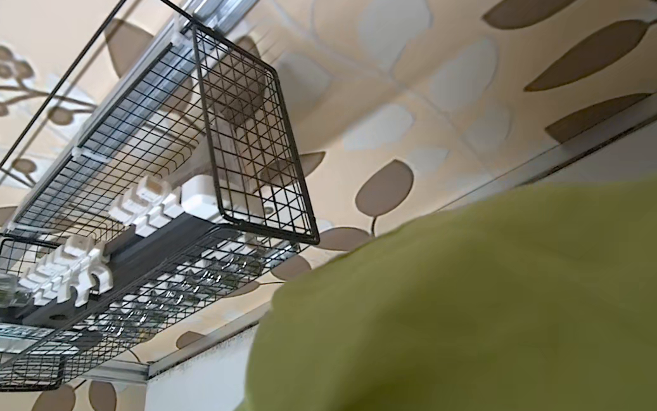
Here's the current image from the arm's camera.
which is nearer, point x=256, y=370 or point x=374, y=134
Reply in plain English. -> Point x=256, y=370.
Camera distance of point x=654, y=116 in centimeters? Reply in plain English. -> Looks like 46.6 centimeters.
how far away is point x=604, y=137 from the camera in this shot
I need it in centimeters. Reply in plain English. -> It's roughly 49.2 centimeters from the lens.
